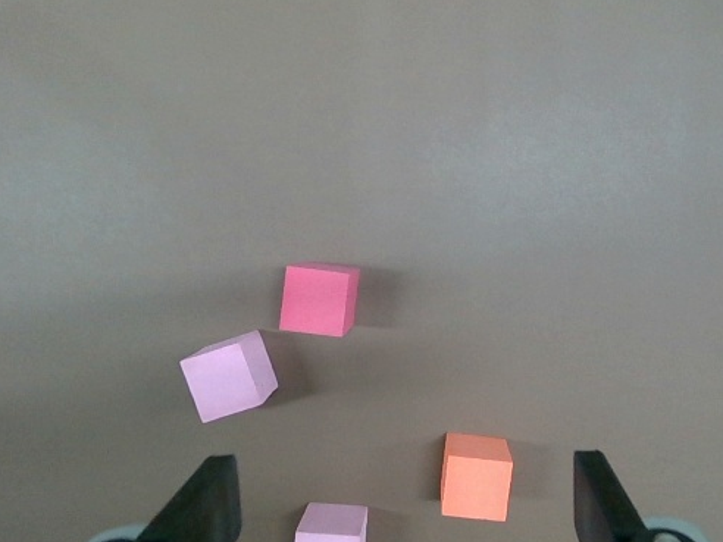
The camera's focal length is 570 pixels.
need width of the pink cube at (231,376)
A) 0.119 metres B) 0.263 metres C) 0.080 metres D) 0.177 metres
C
Test: the orange block at (476,463) width greater than 0.11 metres?
A) No B) Yes
A
